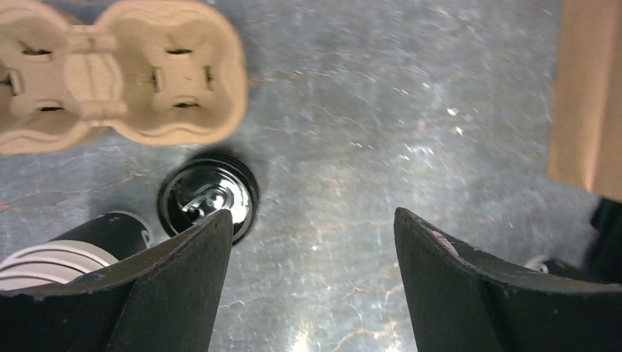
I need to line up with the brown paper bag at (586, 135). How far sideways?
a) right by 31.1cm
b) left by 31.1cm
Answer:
a) right by 31.1cm
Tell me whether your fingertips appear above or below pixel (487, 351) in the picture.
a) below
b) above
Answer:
b) above
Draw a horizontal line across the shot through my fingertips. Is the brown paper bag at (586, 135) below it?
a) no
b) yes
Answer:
a) no
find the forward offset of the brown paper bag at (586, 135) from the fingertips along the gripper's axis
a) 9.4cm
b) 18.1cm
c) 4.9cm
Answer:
b) 18.1cm
